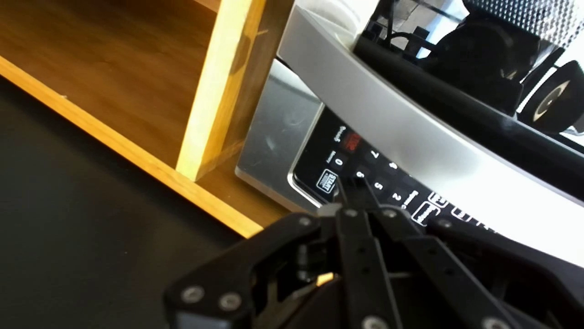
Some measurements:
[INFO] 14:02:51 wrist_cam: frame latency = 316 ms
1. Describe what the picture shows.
A black gripper reaches toward the control panel of a silver microwave that sits beside light wooden shelving, with reflections in its dark door.
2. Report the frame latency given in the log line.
The frame latency is 316 ms.
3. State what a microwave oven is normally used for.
It is normally used for heating or cooking food quickly.
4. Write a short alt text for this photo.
A tilted close-up of a silver and black microwave in a wooden cabinet, with a dark robotic gripper in front of its buttons.
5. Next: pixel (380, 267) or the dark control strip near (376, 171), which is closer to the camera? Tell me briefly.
Pixel (380, 267) is closer to the camera.
